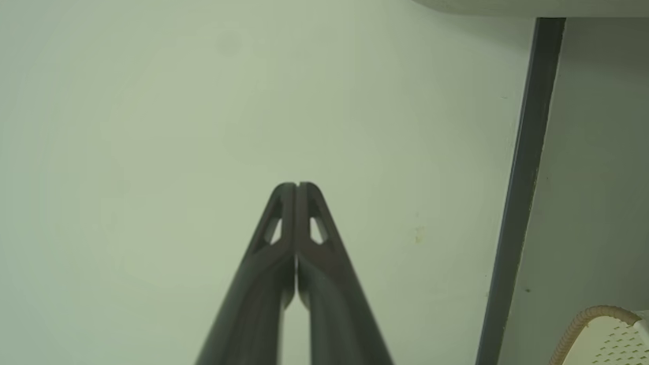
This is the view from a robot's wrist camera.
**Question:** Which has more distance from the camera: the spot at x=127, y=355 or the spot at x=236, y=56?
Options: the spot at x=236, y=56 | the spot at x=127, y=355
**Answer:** the spot at x=127, y=355

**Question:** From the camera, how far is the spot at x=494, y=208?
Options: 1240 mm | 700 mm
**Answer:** 700 mm

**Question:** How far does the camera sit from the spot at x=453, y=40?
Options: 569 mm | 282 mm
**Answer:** 569 mm

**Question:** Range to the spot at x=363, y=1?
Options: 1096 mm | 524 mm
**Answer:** 524 mm

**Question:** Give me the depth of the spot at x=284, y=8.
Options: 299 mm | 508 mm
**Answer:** 508 mm

